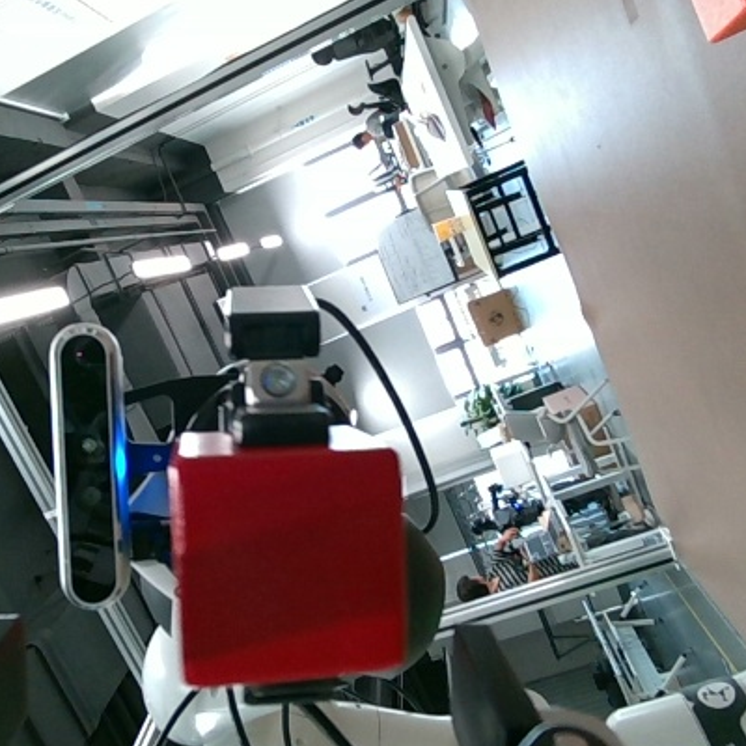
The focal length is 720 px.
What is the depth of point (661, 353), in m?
0.942
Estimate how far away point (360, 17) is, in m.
1.243
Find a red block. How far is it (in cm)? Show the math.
Location: (286, 532)
Edges: (283, 449), (295, 681)
Span in pixels = sqrt((295 - 283)**2 + (681 - 449)**2) = 232 px
Real span ~ 5.6 cm
Distance = focal length * real span / span in pixels = 720 * 5.6 / 232 = 17.4 cm
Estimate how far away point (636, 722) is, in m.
0.790
